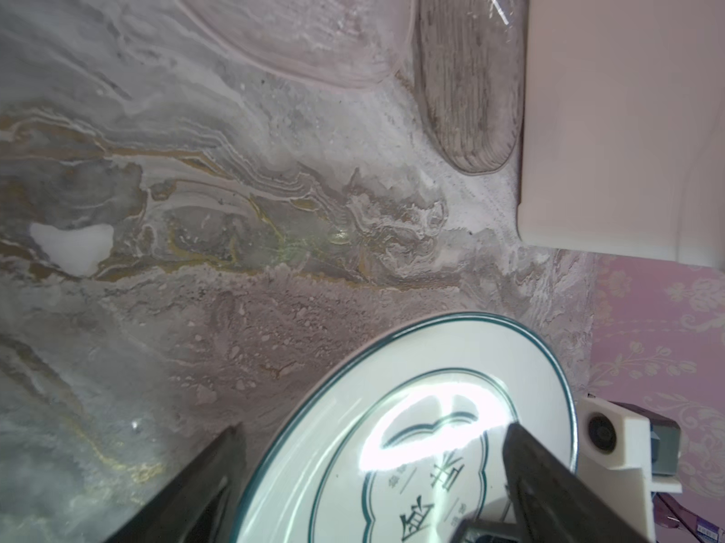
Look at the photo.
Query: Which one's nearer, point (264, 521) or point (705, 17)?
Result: point (264, 521)
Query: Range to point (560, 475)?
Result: 7.0 cm
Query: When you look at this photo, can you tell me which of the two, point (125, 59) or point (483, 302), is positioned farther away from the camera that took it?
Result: point (483, 302)
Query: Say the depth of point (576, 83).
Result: 25.8 cm
